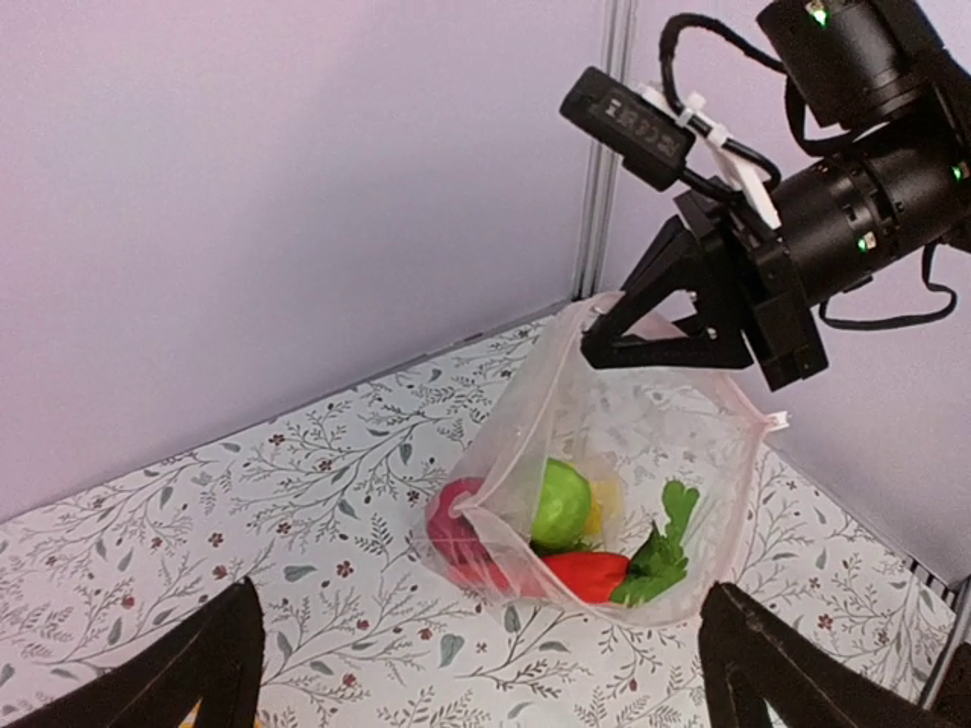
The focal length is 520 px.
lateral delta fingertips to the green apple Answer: About 6.9 cm right.
